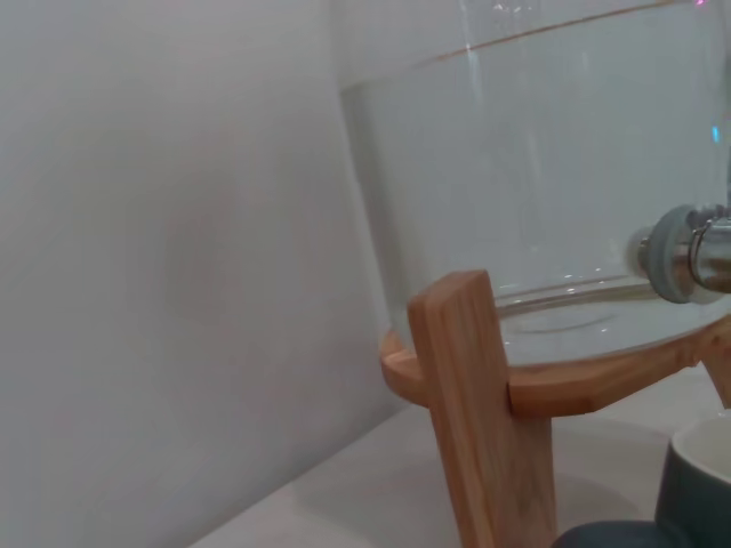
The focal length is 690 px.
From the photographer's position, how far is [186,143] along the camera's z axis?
0.389 metres

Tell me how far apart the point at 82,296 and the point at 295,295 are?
0.438 feet

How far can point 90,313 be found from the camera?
13.99 inches

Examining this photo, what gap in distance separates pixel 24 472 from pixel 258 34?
27.2cm

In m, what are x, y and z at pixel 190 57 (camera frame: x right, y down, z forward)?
(-0.093, -0.122, 0.389)

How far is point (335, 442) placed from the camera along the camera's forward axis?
1.527 feet

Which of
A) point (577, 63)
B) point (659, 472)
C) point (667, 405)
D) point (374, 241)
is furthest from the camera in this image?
point (667, 405)

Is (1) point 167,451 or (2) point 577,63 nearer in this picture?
(2) point 577,63

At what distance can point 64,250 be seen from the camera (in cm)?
34.4

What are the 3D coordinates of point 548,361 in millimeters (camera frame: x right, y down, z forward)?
(68, 30, 248)

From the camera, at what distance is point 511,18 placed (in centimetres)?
23.0

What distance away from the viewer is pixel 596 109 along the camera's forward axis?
0.762ft

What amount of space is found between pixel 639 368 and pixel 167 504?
269 mm

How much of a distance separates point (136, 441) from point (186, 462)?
0.111 ft

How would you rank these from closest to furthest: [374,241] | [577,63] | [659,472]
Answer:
[577,63]
[374,241]
[659,472]

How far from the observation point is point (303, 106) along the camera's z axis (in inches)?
17.43

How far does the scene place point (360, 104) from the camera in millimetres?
265

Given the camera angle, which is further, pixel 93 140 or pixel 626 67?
pixel 93 140

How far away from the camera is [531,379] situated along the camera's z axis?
0.240 meters

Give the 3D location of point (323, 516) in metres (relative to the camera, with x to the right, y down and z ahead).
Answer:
(-0.019, 0.132, 0.385)

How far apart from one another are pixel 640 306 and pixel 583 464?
0.140 m

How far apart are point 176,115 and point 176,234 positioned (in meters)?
0.065

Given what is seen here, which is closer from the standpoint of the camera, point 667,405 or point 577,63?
point 577,63
